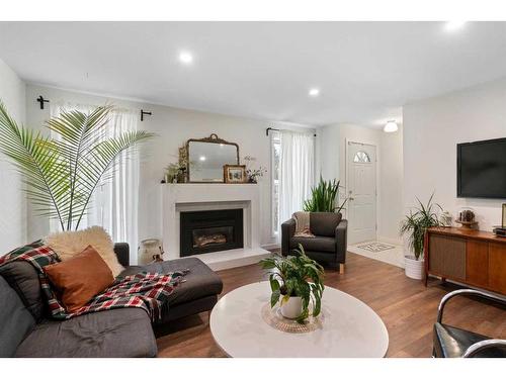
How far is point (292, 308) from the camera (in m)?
1.36
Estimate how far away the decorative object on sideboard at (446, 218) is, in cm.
302.7
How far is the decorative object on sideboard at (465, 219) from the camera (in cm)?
276.8
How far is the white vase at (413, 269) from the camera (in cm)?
307.8
